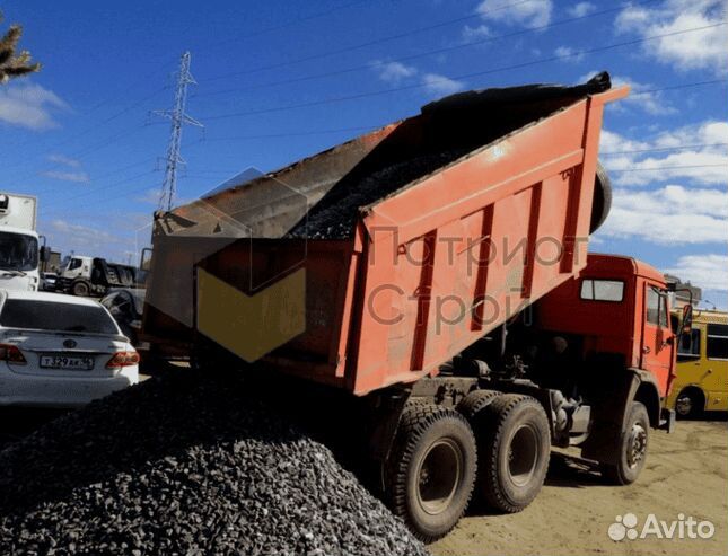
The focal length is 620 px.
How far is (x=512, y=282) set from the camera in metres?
5.52

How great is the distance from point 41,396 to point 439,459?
4.09 meters

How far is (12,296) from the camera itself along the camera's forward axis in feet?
23.3

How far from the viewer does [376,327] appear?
4.22 meters

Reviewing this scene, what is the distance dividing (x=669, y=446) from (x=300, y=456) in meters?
8.68

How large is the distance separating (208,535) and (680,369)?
13.2m

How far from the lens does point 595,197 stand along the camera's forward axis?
679 cm

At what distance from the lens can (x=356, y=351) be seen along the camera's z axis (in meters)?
4.10

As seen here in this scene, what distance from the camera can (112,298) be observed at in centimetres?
1276

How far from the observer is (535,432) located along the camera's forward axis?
6105 millimetres

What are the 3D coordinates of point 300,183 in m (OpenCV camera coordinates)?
(-0.63, -0.95, 6.20)

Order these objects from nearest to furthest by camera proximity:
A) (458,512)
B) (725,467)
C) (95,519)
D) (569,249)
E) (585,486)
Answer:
1. (95,519)
2. (458,512)
3. (569,249)
4. (585,486)
5. (725,467)

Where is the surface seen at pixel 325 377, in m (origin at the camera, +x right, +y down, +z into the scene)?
(-0.26, 0.67, 4.14)

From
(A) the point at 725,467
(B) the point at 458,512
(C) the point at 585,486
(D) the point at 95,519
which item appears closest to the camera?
(D) the point at 95,519

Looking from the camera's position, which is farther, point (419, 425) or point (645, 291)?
point (645, 291)

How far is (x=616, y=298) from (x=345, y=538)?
5.18 meters

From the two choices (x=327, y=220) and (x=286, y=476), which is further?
(x=327, y=220)

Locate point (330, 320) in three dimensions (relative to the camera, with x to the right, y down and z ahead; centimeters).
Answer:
(-23, 29, 422)

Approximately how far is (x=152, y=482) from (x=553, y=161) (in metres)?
4.31

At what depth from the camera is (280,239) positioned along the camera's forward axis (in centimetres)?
473

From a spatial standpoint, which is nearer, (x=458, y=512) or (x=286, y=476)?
(x=286, y=476)

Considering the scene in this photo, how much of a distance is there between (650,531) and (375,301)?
3906mm

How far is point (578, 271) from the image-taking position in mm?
6270
